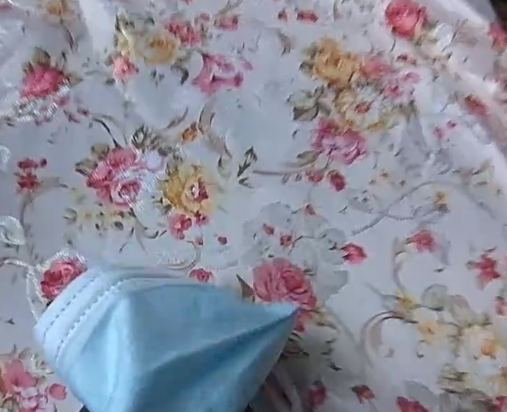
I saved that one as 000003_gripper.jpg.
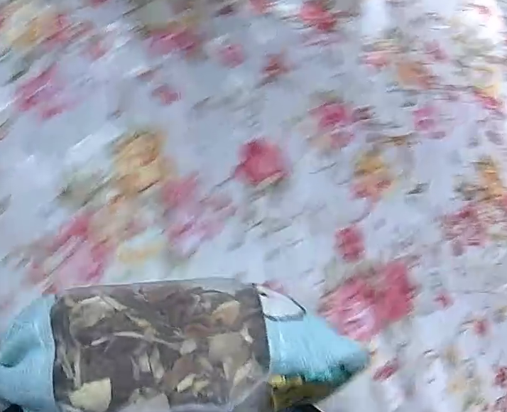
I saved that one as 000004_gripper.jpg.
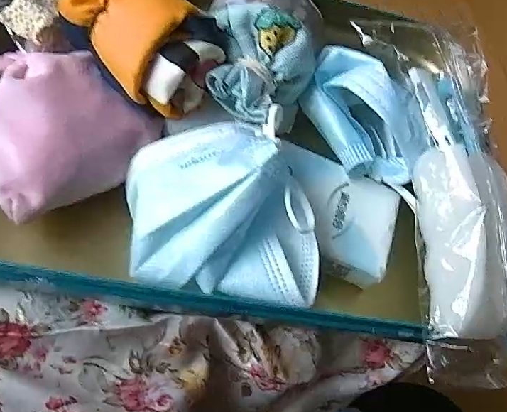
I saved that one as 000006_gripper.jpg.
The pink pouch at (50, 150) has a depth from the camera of 22cm.
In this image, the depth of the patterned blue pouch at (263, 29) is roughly 24cm.
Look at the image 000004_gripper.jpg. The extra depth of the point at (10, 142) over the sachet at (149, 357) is 8cm.
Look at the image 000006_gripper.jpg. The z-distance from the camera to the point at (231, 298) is 21cm.
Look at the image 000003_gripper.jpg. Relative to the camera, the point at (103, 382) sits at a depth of 11cm.
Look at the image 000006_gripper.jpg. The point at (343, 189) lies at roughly 26cm from the camera.
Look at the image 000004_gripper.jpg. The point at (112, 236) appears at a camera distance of 20cm.
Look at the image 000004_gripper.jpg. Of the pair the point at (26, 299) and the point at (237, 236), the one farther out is the point at (237, 236).
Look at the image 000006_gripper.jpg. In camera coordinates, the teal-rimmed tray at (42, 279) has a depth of 21cm.
